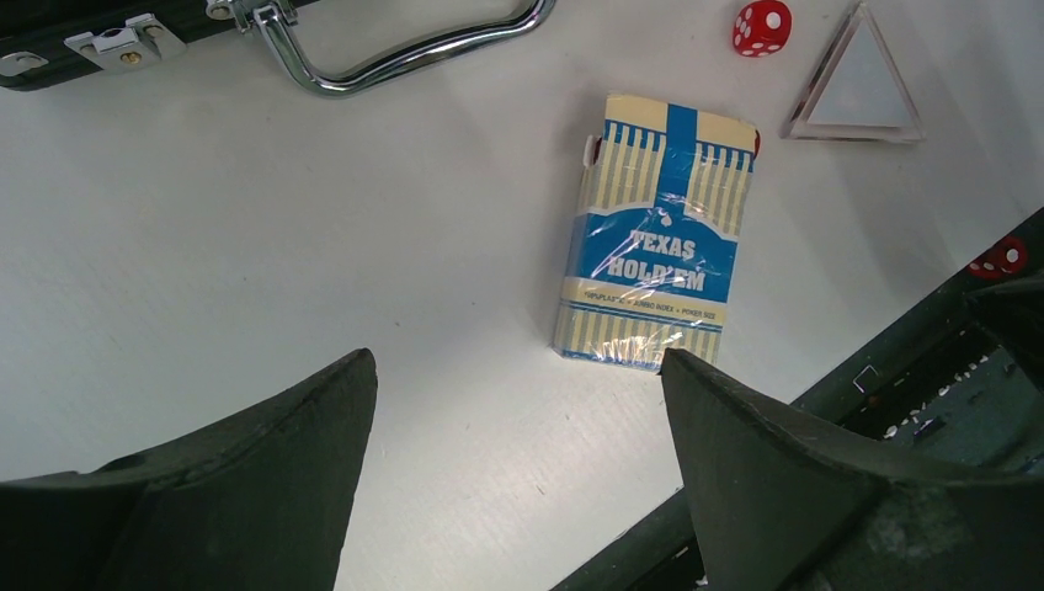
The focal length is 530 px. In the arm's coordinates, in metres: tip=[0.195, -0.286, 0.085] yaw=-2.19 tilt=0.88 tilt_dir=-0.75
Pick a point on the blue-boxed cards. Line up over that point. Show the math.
Blue-boxed cards: at (658, 235)
Going straight down, the gripper lands at: (492, 336)
Offset right in the image ≈ 0.064 m
Offset up in the image ≈ 0.042 m
Image right, in the arm's axes = (cos(yaw), sin(yaw)) = (cos(-2.19), sin(-2.19)) = (-0.580, -0.814)
Image up, in the arm's axes = (-sin(yaw), cos(yaw)) = (0.814, -0.580)
Move = offset right * image right + offset up * image up = 0.064 * (-0.580, -0.814) + 0.042 * (0.814, -0.580) = (-0.003, -0.076) m
New position = tip + move = (0.195, -0.286) + (-0.003, -0.076) = (0.192, -0.362) m
Length of the move = sqrt((-0.003)^2 + (-0.076)^2) = 0.076 m
Lined up before the move (within 0.02 m)? 0.076 >= 0.02, so no
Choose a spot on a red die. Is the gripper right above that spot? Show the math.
Red die: at (761, 25)
Going straight down, the gripper lands at: (492, 336)
Offset right in the image ≈ 0.110 m
Offset up in the image ≈ 0.130 m
Image right, in the arm's axes = (cos(yaw), sin(yaw)) = (cos(-2.19), sin(-2.19)) = (-0.580, -0.814)
Image up, in the arm's axes = (-sin(yaw), cos(yaw)) = (0.814, -0.580)
Move = offset right * image right + offset up * image up = 0.110 * (-0.580, -0.814) + 0.130 * (0.814, -0.580) = (0.042, -0.165) m
New position = tip + move = (0.195, -0.286) + (0.042, -0.165) = (0.237, -0.451) m
Length of the move = sqrt(0.042^2 + (-0.165)^2) = 0.170 m
Lined up (within 0.02 m)? 0.170 >= 0.02, so no
